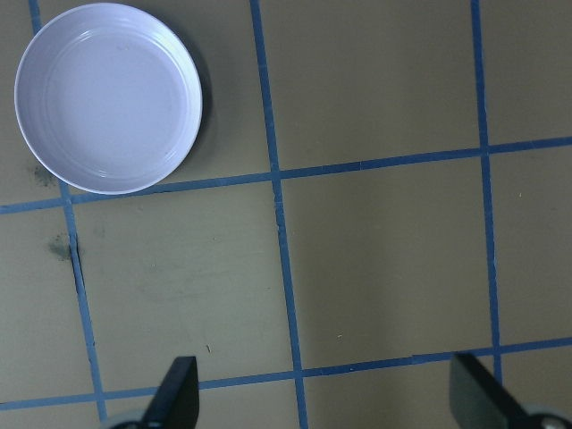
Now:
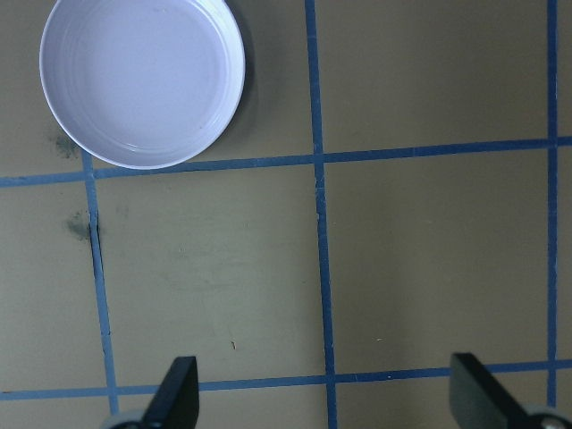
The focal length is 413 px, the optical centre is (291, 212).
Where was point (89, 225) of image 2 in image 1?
[69, 246]
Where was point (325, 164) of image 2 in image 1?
[282, 181]
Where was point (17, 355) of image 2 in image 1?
[9, 368]
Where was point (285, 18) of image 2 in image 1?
[238, 50]
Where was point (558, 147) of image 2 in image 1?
[490, 155]
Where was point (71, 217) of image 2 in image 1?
[53, 240]
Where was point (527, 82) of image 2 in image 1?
[459, 98]
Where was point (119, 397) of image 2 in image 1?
[106, 401]
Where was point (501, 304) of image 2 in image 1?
[448, 298]
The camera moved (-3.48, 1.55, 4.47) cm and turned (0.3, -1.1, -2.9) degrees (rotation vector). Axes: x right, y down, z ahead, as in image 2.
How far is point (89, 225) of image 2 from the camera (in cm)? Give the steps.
In image 1: (69, 246)
Lens distortion: small
With the camera's turn undone = (69, 246) rotated by (-0.3, 1.1, 2.9) degrees = (78, 237)
Parallax in y = 237 - 225 = 12 px
Pixels from centre = 237 - 212 = 25 px
Depth = (focal length * move down - pixels from centre * move ahead) / parallax = (413 * 1.55 - 25 * 4.47) / 12 = (640.15 - 111.75) / 12 = 528.4 / 12 = 44.0 cm
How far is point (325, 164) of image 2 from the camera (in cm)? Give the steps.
In image 1: (282, 181)
Lens distortion: small
With the camera's turn undone = (282, 181) rotated by (-0.3, 1.1, 2.9) degrees = (291, 183)
Parallax in x = 291 - 325 = -34 px
Pixels from centre = 291 - 291 = 0 px
Depth = (focal length * move right - pixels from centre * move ahead) / parallax = (413 * (-3.48) - 0 * 4.47) / (-34) = (-1437.24 - 0) / (-34) = -1437.24 / (-34) = 42.3 cm
